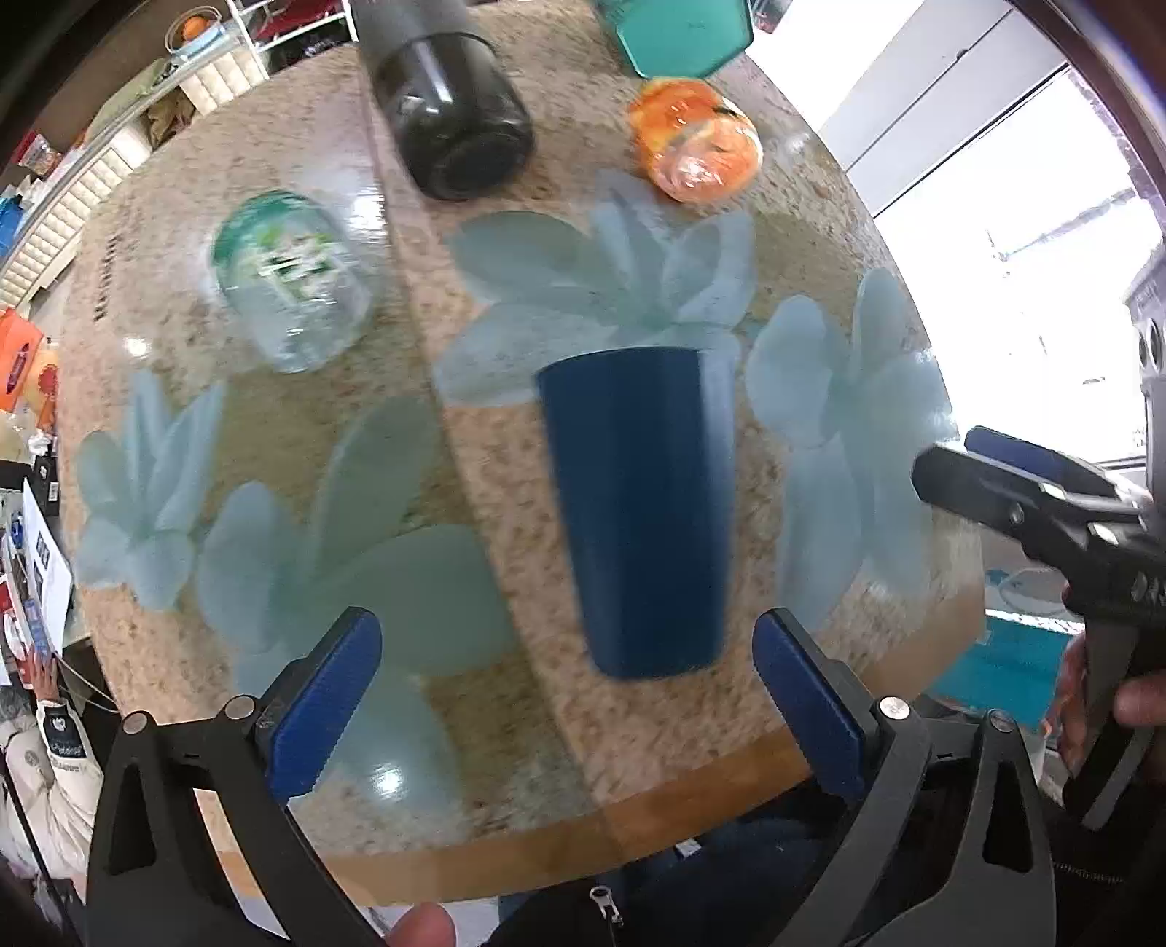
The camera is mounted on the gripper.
Prompt: Please compute the straight-line distance between the black cylindrical bottle at (451, 108) and the dark blue plastic cup at (642, 511).
Response: roughly 194 millimetres

Prompt: How much distance separates the camera from the green label?
Response: roughly 135 millimetres

Prompt: I need the width of the dark blue plastic cup.
Response: roughly 63 millimetres

Prompt: i need the depth for the black cylindrical bottle
Response: roughly 143 millimetres

